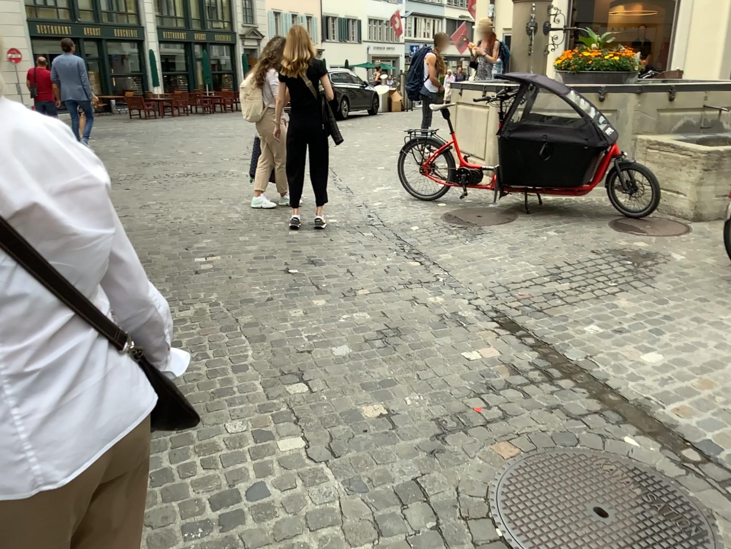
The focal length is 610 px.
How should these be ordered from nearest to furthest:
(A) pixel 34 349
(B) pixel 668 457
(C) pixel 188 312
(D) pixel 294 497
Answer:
(A) pixel 34 349, (D) pixel 294 497, (B) pixel 668 457, (C) pixel 188 312

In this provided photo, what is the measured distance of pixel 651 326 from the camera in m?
3.40

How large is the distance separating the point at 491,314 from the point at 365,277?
102cm

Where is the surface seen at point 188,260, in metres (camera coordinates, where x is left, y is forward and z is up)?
(1.31, 4.64, 0.11)

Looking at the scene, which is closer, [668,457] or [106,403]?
[106,403]

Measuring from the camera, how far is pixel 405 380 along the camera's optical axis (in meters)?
2.89

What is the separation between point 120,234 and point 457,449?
5.78 feet

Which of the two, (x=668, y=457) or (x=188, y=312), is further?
(x=188, y=312)

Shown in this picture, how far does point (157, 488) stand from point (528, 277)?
2.87 m

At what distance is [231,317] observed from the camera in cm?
360

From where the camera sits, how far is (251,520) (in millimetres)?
1992

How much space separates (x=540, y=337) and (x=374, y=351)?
0.93 meters

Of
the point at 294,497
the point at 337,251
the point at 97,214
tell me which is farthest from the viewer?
the point at 337,251

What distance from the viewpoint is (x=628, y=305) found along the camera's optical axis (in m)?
3.66

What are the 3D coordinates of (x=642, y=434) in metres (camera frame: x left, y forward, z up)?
(-1.15, 2.46, -0.65)

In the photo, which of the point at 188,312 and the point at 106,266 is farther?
the point at 188,312

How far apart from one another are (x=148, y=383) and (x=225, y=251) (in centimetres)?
382

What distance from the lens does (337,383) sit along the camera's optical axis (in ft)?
9.38

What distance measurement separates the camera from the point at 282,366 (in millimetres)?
3025

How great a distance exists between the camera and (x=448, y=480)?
219 cm

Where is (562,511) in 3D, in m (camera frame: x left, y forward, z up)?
(-0.68, 2.03, -0.79)

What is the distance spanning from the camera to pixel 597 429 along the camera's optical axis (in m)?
2.50

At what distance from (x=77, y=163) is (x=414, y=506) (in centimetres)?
161
